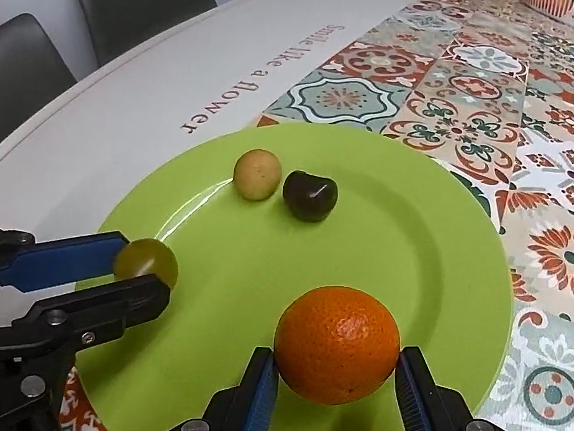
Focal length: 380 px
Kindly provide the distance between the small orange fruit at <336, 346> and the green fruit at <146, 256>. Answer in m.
Estimated: 0.09 m.
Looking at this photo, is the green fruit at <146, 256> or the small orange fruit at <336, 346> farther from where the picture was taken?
That would be the green fruit.
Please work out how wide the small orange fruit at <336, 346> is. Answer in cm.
The small orange fruit at <336, 346>: about 4 cm.
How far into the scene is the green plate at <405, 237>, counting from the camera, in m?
0.20 m from the camera.
